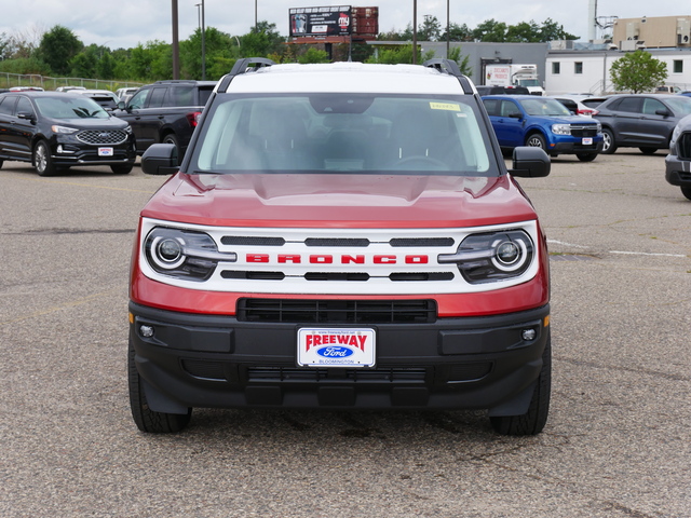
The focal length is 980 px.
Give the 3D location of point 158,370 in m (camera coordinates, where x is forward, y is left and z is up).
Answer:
(4.11, 0.79, -0.47)

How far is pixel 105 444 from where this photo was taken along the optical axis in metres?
4.43

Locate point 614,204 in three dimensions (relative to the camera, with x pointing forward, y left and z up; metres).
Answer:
(15.20, -4.20, 0.85)

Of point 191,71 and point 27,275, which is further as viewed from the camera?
point 191,71

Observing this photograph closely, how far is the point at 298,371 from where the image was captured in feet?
13.0

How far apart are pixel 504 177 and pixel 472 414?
1206 millimetres

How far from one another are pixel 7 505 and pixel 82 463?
484 millimetres

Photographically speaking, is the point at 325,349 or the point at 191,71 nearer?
the point at 325,349

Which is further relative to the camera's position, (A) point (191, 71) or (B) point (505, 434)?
(A) point (191, 71)

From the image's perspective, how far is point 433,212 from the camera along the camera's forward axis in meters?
4.03

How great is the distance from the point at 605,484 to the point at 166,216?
2117mm

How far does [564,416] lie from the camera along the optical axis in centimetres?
488

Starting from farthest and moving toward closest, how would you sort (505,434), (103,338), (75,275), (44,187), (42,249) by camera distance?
(44,187) > (42,249) > (75,275) > (103,338) > (505,434)

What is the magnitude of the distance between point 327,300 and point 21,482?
1453mm

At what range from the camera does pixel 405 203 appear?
13.6 feet

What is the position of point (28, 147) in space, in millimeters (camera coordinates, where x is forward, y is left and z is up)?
(20344, 6609, 2330)

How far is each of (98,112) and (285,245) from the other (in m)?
17.6

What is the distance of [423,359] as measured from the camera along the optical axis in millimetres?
3881

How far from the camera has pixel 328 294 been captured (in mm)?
3885

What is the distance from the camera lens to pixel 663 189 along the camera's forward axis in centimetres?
1759

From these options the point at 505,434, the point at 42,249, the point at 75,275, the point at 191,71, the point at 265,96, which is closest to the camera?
the point at 505,434

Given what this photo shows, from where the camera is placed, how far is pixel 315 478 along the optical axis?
4012mm

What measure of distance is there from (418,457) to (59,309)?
4.00 m
